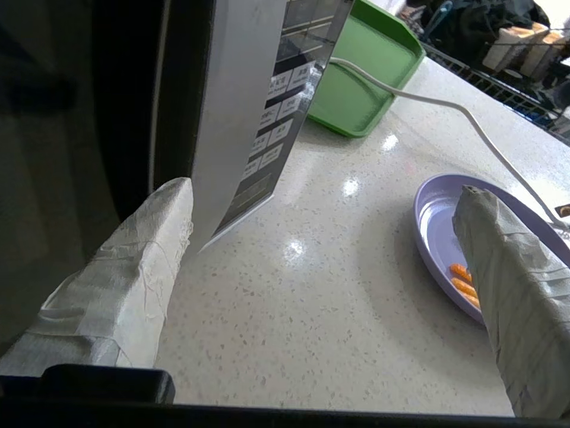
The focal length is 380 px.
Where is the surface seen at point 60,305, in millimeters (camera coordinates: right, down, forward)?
(-45, 18, 76)

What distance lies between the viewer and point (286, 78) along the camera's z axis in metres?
0.189

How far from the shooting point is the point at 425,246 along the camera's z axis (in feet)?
1.095

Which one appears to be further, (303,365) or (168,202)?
(303,365)

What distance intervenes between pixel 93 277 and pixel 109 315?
1.3cm

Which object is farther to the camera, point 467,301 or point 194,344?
point 467,301

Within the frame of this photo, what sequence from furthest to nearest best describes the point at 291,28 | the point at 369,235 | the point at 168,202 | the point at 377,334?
the point at 369,235
the point at 377,334
the point at 291,28
the point at 168,202

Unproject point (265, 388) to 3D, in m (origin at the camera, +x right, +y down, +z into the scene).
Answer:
(-0.012, 0.108, 0.236)

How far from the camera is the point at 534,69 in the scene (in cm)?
97.5

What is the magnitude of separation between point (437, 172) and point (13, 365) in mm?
460

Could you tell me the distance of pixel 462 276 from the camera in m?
0.356

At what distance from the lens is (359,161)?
417 mm

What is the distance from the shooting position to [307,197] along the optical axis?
356 millimetres

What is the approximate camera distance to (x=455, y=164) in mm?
480

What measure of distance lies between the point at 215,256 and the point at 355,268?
0.385ft

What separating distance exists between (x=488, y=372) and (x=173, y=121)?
0.315 meters

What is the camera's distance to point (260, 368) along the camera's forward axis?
0.243 m

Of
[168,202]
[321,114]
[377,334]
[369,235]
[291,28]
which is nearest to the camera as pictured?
[168,202]

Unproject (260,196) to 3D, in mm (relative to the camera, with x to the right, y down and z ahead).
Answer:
(-17, -12, 272)

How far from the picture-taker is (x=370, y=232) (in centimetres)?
35.5

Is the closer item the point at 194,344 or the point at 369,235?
the point at 194,344

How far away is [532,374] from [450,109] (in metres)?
0.565

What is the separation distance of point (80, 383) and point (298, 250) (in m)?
0.256
